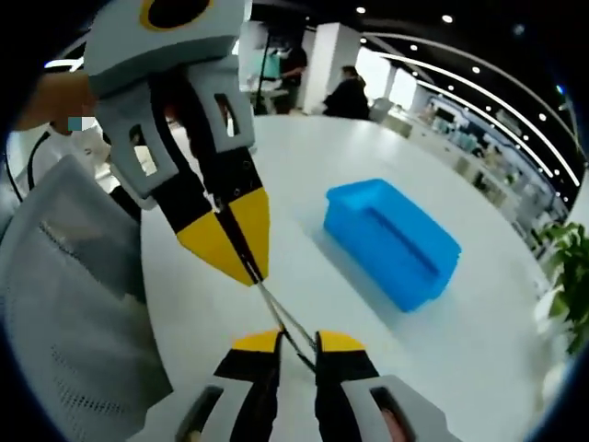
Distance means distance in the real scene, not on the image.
[request] Distance of the spot at pixel (443,125) relative to the spot at pixel (312,376)? Tell me briefly.
[reply] Around 518.5 cm, point to point.
[request] farther from camera: the spot at pixel (452,216) or the spot at pixel (184,277)? Answer in a sentence.
[reply] It would be the spot at pixel (452,216).
[request] Depth to the spot at pixel (443,125), please. Answer in a sentence.
[reply] The depth is 304.6 cm.
[request] Estimate depth: the spot at pixel (312,376). Tell me briefly.
[reply] Looks like 13.4 cm.
[request] Checking: how far is the spot at pixel (162,236) from my camera right now? Answer in a sentence.
[reply] The spot at pixel (162,236) sits about 21.1 cm away.
[request] What's the depth to the spot at pixel (416,118)? Tell me briefly.
[reply] About 323.5 cm.
